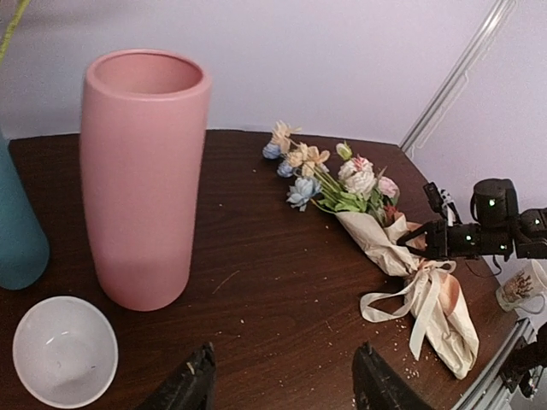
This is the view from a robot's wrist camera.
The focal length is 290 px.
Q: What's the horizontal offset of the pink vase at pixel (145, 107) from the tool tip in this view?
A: Left: 7.7 cm.
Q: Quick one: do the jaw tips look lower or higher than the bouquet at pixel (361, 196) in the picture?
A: Lower.
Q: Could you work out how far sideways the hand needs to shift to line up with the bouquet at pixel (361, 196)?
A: Right: 13.9 cm.
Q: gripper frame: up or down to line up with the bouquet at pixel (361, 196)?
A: Down.
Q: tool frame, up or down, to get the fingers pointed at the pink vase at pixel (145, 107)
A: Up.
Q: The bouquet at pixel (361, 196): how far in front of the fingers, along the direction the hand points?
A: 41.6 cm.
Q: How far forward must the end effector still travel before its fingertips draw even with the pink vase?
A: 8.6 cm.
